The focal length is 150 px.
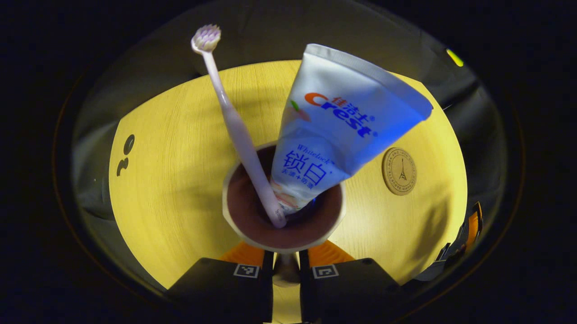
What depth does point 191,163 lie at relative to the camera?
0.182 metres

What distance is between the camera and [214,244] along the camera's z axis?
15.8 centimetres

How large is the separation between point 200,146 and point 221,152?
0.040 meters

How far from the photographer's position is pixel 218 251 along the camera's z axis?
0.155m

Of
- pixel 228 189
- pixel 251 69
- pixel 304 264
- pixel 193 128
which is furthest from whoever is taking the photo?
pixel 251 69

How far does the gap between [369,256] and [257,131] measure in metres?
0.293

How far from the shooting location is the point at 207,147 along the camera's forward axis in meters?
0.189

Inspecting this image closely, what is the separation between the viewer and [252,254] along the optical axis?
7.9 cm

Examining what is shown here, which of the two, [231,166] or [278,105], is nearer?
[231,166]

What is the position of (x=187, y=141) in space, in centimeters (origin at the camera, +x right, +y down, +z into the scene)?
(-16.2, -4.4, 18.8)

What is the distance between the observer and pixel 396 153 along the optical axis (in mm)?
204

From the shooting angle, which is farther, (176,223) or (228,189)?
(176,223)

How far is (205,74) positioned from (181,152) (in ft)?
0.674

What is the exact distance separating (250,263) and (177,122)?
0.270 m

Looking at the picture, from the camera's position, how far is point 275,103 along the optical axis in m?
0.211

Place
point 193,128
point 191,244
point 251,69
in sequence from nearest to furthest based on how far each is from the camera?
point 191,244
point 193,128
point 251,69

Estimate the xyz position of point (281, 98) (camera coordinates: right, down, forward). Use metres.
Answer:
(-0.011, -0.123, 0.214)

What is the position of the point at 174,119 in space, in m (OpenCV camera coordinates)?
(-0.214, -0.096, 0.195)

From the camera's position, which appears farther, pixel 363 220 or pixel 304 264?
pixel 363 220

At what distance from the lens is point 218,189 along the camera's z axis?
0.177 metres

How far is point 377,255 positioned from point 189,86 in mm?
530

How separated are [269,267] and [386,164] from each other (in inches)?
9.06

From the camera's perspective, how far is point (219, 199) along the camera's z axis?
0.175 meters
